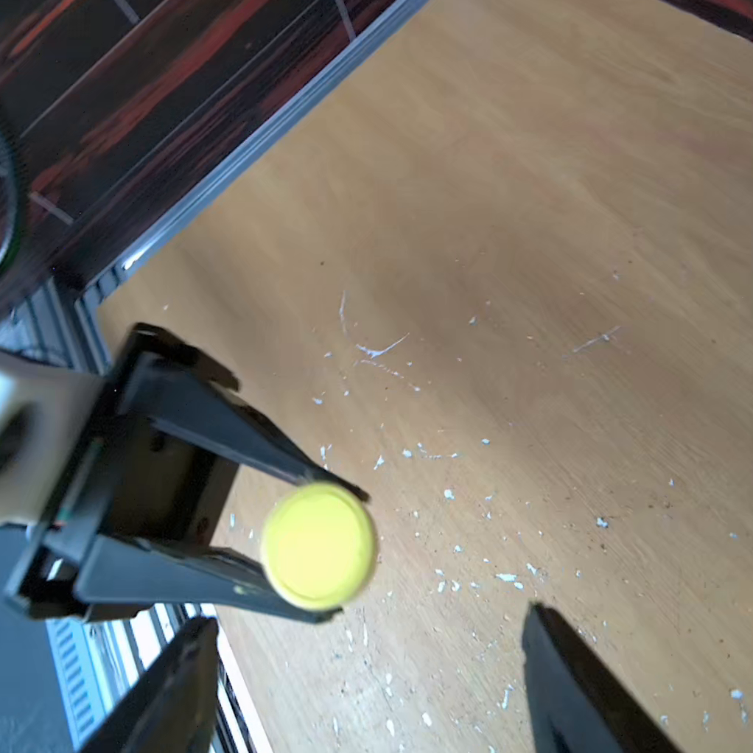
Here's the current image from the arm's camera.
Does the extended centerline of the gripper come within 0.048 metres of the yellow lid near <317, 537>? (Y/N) Y
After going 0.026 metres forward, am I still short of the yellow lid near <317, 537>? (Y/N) Y
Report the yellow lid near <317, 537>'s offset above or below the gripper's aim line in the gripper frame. 0.020 metres down
